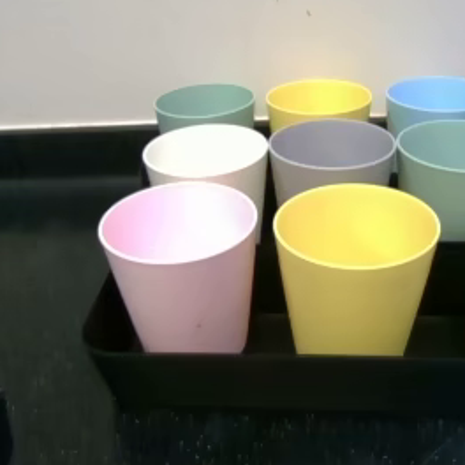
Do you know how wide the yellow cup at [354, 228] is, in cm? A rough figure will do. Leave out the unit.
6
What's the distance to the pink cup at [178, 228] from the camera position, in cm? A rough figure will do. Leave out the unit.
29
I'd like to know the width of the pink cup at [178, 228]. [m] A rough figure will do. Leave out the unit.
0.06
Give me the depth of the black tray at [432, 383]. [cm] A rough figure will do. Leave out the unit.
26
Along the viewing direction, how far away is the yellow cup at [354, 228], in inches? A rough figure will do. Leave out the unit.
11
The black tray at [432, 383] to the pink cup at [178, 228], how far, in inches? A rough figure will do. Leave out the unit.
6
